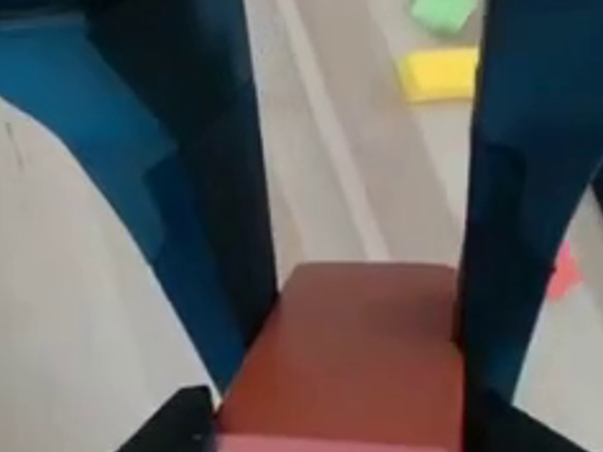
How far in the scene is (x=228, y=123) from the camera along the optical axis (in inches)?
4.96

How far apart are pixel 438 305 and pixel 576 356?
1.165 feet

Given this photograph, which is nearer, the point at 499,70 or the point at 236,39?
the point at 499,70

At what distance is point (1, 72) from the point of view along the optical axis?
100mm

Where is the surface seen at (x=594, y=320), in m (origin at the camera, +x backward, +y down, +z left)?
(-0.470, 0.053, -0.161)

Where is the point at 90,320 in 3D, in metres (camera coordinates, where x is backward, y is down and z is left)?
(-0.364, 0.042, 0.094)

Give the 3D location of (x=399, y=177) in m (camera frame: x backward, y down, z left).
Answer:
(-0.457, -0.025, -0.052)

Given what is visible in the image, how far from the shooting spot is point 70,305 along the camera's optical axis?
36.3 centimetres

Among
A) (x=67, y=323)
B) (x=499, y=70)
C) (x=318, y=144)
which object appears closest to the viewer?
(x=499, y=70)

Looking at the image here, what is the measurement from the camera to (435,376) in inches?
4.47

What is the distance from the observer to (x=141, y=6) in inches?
4.11

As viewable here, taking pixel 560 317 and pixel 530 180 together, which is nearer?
pixel 530 180

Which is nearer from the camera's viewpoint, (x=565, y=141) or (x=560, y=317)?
(x=565, y=141)

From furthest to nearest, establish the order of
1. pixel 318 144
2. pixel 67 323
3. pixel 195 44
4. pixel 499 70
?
pixel 318 144
pixel 67 323
pixel 195 44
pixel 499 70

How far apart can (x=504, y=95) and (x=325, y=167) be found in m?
0.343

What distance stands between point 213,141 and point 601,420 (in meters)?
0.389

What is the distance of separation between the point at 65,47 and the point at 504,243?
5.9 cm

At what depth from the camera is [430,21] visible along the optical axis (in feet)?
1.632

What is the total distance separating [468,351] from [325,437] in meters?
0.028

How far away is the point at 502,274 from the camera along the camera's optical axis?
11.1 cm

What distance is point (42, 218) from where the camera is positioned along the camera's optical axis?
37.3 cm

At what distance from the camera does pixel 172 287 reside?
119 mm

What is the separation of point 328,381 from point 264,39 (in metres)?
0.364
